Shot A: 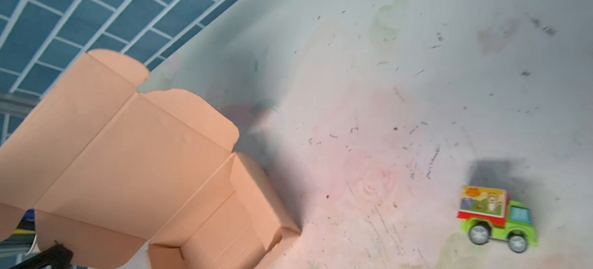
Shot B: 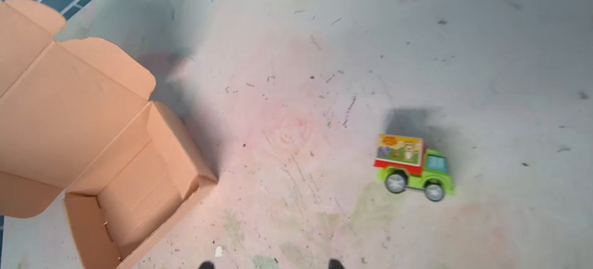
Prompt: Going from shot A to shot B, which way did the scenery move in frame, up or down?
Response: up

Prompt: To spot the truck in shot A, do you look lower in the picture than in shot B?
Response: yes

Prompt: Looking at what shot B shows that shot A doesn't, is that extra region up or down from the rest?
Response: down

